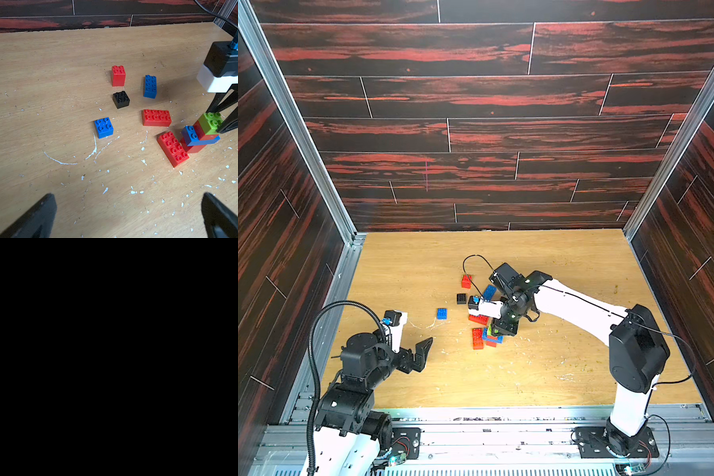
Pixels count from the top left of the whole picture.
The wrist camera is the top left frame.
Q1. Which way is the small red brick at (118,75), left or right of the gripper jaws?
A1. left

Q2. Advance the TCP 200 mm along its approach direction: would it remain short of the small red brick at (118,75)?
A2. Yes.

